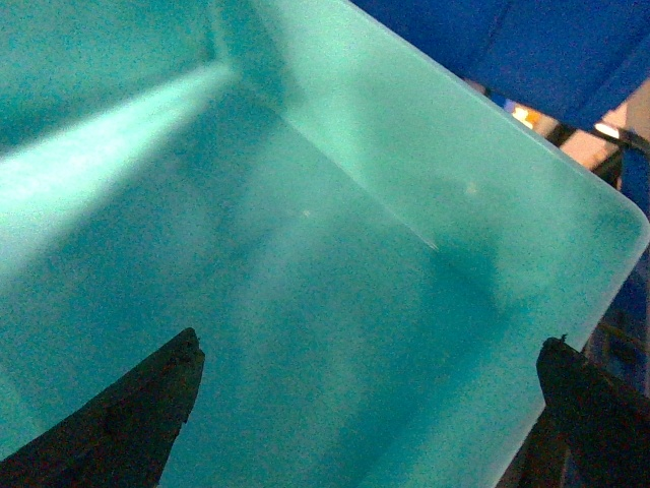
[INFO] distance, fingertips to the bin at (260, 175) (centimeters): 18
